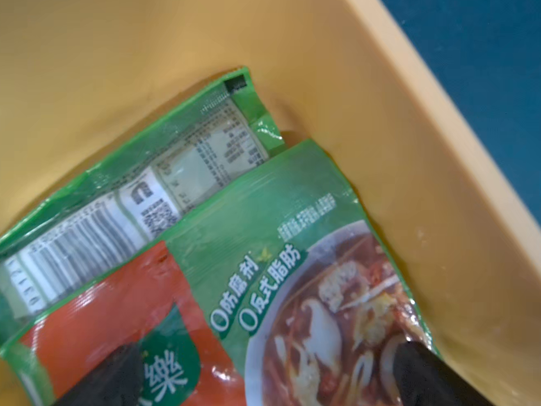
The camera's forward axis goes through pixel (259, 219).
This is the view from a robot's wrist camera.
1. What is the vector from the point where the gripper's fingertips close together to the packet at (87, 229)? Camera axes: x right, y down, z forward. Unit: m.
(-0.059, -0.043, -0.003)
